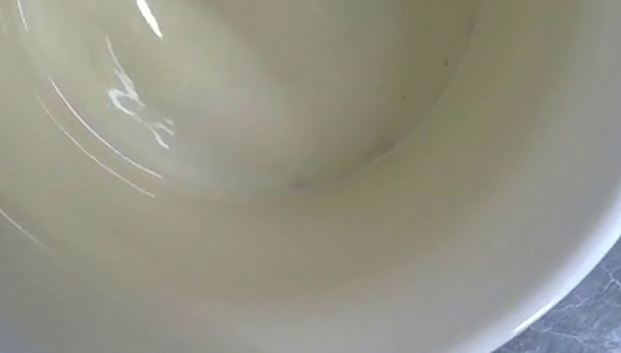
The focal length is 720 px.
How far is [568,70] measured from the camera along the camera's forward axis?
0.099 m

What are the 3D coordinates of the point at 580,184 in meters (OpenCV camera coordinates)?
(0.034, 0.001, 0.093)

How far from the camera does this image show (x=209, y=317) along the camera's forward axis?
0.094 meters

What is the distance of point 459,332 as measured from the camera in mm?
90

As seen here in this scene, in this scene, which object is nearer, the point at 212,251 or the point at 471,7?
the point at 212,251

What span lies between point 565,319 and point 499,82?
4.05 inches

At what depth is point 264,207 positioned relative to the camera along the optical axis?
0.431ft

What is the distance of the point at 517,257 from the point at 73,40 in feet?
0.295

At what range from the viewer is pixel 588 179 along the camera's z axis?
0.303 ft

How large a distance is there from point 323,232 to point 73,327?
0.044 m

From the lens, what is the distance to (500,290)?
0.091 m

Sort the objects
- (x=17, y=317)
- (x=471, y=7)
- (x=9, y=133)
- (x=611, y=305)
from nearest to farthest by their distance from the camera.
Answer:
(x=17, y=317)
(x=9, y=133)
(x=471, y=7)
(x=611, y=305)

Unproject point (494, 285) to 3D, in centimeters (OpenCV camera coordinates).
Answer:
(2.4, 1.4, 9.2)

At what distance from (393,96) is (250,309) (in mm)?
63

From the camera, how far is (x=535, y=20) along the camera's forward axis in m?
0.109

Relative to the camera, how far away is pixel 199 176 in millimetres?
138

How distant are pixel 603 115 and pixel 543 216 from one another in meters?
0.015

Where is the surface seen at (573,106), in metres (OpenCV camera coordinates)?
(0.035, -0.009, 0.097)

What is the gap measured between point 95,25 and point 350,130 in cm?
5.3

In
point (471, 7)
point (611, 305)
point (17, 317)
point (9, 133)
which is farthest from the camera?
point (611, 305)

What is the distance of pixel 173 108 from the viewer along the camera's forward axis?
0.464 ft

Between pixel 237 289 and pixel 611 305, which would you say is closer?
pixel 237 289
